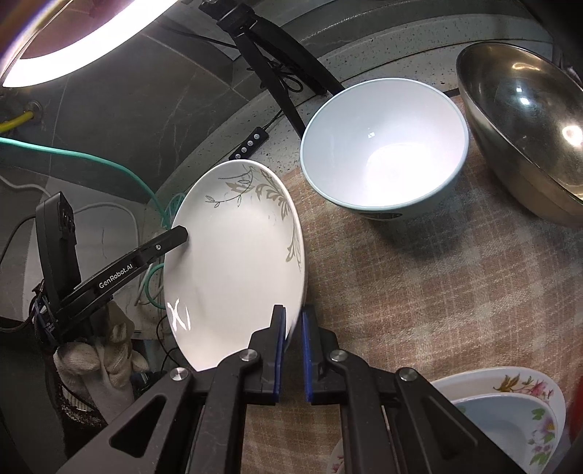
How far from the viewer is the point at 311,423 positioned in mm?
162

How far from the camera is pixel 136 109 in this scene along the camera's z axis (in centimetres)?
22.1

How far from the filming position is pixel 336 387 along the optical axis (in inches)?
2.56

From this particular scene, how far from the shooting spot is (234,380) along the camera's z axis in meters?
0.062

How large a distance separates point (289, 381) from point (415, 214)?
0.171 metres

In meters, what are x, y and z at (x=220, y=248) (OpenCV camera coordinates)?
(-0.063, -0.004, 0.189)

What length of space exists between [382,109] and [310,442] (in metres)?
0.275

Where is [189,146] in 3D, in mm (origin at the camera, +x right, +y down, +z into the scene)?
(-180, -185, 330)

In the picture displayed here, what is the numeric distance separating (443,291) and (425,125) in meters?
0.106

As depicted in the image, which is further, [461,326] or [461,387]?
[461,326]

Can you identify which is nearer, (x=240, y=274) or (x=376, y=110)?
(x=376, y=110)

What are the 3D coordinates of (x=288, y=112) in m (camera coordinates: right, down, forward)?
(-0.005, -0.148, 0.203)

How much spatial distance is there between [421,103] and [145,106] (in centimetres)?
34.3

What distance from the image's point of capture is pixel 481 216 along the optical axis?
0.379ft

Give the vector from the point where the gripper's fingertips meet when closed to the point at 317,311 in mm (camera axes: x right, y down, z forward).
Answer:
(19, 10, 49)

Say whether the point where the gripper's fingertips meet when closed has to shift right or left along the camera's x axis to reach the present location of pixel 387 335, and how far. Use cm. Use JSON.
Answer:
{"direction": "right", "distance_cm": 6.6}

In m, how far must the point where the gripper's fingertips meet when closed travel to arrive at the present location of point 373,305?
0.062

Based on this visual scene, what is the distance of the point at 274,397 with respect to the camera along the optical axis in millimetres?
64

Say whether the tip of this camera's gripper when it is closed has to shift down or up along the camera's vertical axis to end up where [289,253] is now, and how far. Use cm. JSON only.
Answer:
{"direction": "up", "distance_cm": 3.6}

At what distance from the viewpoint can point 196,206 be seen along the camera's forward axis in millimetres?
202

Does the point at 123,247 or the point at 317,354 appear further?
the point at 123,247

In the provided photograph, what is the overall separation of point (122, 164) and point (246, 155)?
25.3 centimetres

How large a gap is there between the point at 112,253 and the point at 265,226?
1.323 ft

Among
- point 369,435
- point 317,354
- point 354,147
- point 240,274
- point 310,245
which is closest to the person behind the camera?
point 369,435

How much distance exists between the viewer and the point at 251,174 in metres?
0.165

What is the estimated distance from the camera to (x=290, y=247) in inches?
5.60

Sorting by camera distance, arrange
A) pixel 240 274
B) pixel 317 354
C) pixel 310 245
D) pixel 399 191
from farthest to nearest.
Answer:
pixel 310 245 > pixel 240 274 > pixel 399 191 > pixel 317 354
